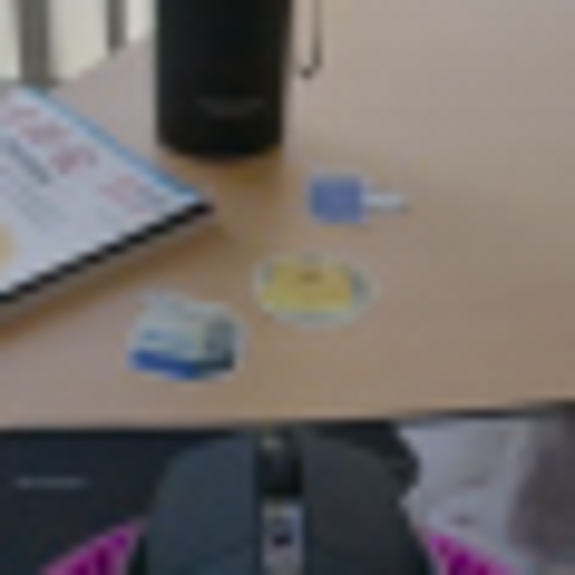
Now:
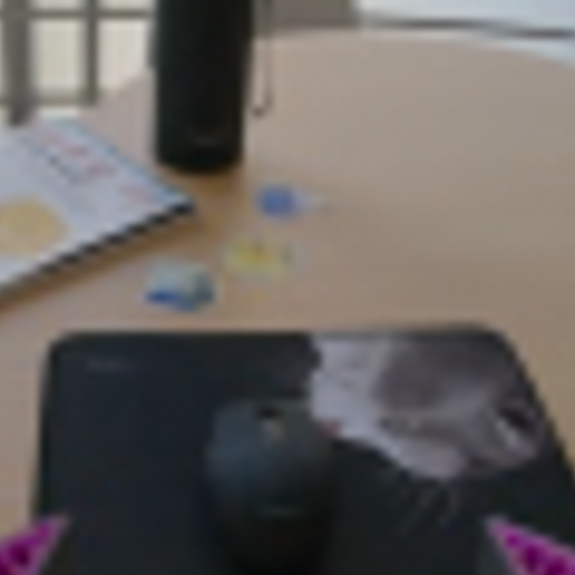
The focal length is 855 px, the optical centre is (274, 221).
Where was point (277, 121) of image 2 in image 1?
[330, 85]
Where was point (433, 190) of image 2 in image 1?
[557, 176]
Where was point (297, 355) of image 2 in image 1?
[377, 462]
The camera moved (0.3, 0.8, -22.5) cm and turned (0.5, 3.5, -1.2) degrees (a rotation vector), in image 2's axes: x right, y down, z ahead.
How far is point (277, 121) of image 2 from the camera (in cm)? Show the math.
Same point in image 1: (330, 85)
Lens distortion: small
Without the rotation = (330, 85) rotated by (-0.5, -3.5, 1.2) degrees = (280, 94)
Parallax in y = 94 - 121 = -27 px
Pixels from centre = 94 - 221 = -127 px
Depth = (focal length * move down - pixels from centre * move ahead) / parallax = (855 * 0.8 - (-127) * (-22.5)) / (-27) = (684 - 2857.5) / (-27) = -2173.5 / (-27) = 80.5 cm
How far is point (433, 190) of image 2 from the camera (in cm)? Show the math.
Same point in image 1: (557, 176)
Lens distortion: too large to triangulate
Depth by eye ≈ 73.2 cm
